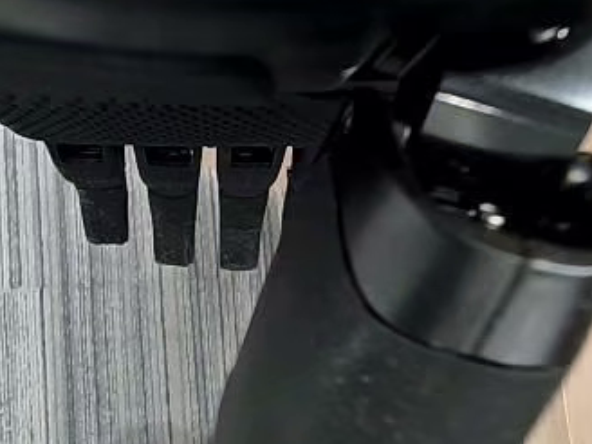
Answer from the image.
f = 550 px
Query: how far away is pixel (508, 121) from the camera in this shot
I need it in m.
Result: 0.069 meters
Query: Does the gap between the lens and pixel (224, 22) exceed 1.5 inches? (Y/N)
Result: Y
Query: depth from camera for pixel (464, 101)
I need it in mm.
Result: 66 millimeters
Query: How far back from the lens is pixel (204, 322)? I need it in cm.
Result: 56.3 centimeters
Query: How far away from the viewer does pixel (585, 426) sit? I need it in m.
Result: 0.609 meters
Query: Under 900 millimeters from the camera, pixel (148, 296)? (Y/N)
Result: Y
